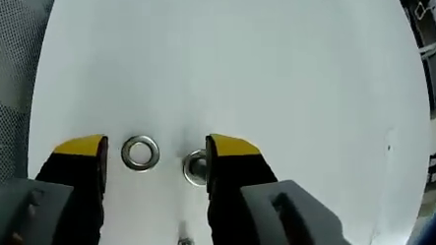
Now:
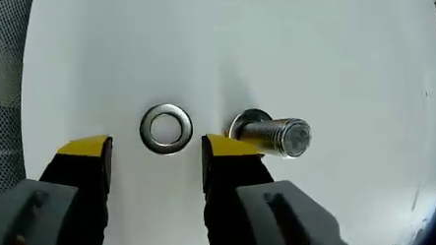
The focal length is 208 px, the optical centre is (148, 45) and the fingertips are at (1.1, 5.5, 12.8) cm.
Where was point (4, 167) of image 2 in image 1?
out of view
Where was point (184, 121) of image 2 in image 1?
[154, 149]
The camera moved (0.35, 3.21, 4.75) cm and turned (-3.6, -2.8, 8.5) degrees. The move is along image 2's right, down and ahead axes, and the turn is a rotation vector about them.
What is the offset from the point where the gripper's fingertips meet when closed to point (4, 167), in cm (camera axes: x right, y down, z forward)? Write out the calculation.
In image 1: out of view, so can't triangulate
Depth ≈ 14.2 cm
Right of the camera ≈ -14.4 cm
Down from the camera ≈ 12.2 cm
From the fingertips = (right, down, depth) - fingertips = (-14.4, 12.2, 14.2) - (1.1, 5.5, 12.8) = (-15.5, 6.7, 1.4) cm
Would the fingertips close on that exact spot? no
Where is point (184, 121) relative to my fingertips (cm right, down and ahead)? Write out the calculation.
In image 1: (154, 149)
Lens distortion: too large to triangulate
Depth ≈ 13.9 cm
Right of the camera ≈ 2.6 cm
Down from the camera ≈ 5.4 cm
From the fingertips = (right, down, depth) - fingertips = (2.6, 5.4, 13.9) - (1.1, 5.5, 12.8) = (1.5, -0.1, 1.1) cm
Would the fingertips close on that exact spot? maybe
